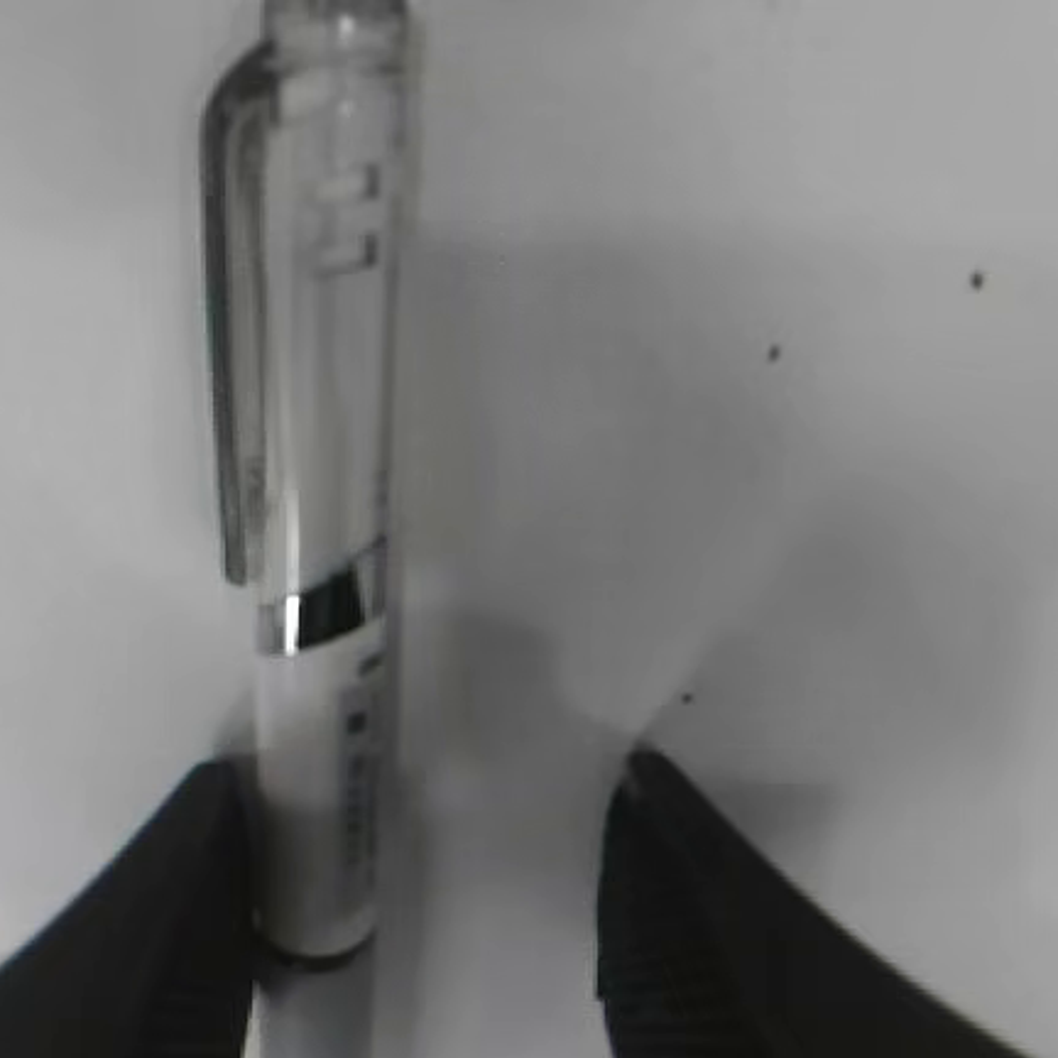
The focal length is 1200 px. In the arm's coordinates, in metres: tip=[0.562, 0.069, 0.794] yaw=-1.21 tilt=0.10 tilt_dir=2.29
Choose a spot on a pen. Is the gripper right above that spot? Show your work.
Pen: at (322, 615)
Going straight down, the gripper lands at: (420, 792)
Offset right in the picture ≈ -0.008 m
Offset up in the picture ≈ 0.025 m
Picture right, in the arm's axes = (cos(yaw), sin(yaw)) = (cos(-1.21), sin(-1.21)) = (0.353, -0.936)
Picture up, in the arm's axes = (-sin(yaw), cos(yaw)) = (0.936, 0.353)
Move = offset right * picture right + offset up * picture up = -0.008 * (0.353, -0.936) + 0.025 * (0.936, 0.353) = (0.021, 0.016) m
New position = tip + move = (0.562, 0.069) + (0.021, 0.016) = (0.583, 0.085) m
Length of the move = sqrt(0.021^2 + 0.016^2) = 0.026 m
Lined up (within 0.02 m)? 0.026 >= 0.02, so no
